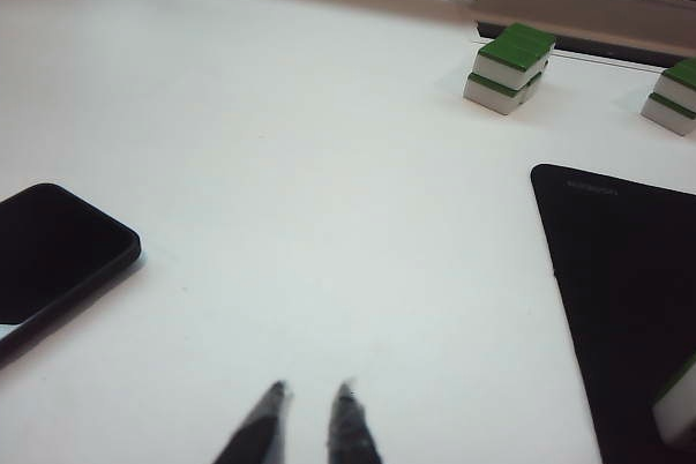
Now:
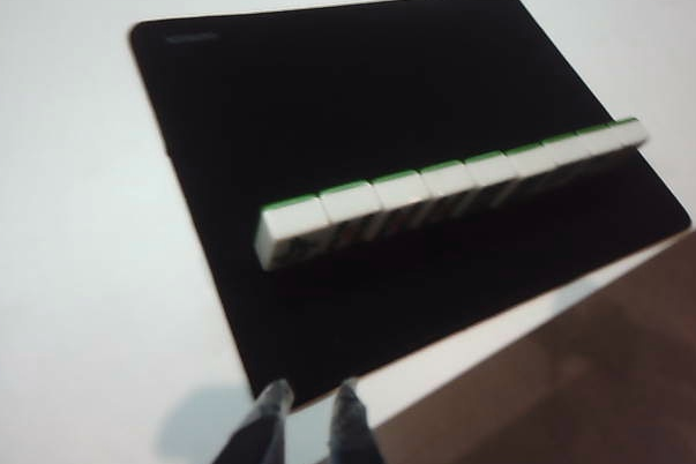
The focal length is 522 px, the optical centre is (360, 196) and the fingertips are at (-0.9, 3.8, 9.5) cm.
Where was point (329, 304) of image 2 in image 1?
out of view
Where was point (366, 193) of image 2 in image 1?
out of view
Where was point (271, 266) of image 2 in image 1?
[678, 439]
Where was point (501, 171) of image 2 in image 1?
out of view
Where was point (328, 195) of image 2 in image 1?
out of view
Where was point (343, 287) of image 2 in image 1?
out of view
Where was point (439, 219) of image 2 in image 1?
out of view
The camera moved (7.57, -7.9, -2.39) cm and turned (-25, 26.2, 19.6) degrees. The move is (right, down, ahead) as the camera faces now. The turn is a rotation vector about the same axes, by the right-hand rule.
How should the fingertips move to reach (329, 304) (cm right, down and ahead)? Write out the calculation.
Match in image 1: out of view, so can't triangulate
Estimated depth ≈ 30.2 cm
Right of the camera = (x − centre x) × depth / focal length = (329 − 360) × 30.2 / 522 = -1.8 cm
Down from the camera = (y − centre y) × depth / focal length = (304 − 196) × 30.2 / 522 = 6.2 cm
From the fingertips = (right, down, depth) − fingertips = (-1.8, 6.2, 30.2) − (-0.9, 3.8, 9.5) = (-0.9, 2.4, 20.7) cm
Between the fingers? no
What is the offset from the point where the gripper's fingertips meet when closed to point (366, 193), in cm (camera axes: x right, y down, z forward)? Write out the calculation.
Match in image 1: out of view, so can't triangulate
Estimated depth ≈ 29.6 cm
Right of the camera = (x − centre x) × depth / focal length = (366 − 360) × 29.6 / 522 = 0.3 cm
Down from the camera = (y − centre y) × depth / focal length = (193 − 196) × 29.6 / 522 = -0.2 cm
From the fingertips = (right, down, depth) − fingertips = (0.3, -0.2, 29.6) − (-0.9, 3.8, 9.5) = (1.2, -4.0, 20.1) cm
Between the fingers? no
